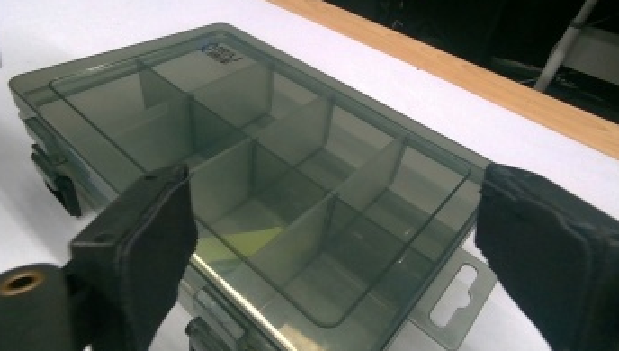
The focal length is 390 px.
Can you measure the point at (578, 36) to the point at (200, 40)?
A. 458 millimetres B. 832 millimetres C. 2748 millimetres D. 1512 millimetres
D.
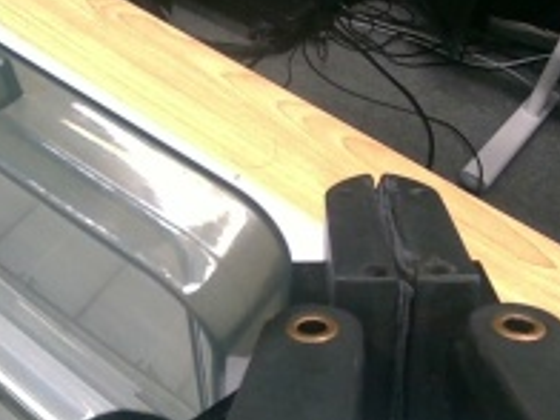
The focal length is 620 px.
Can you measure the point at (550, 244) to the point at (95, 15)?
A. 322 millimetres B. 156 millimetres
A.
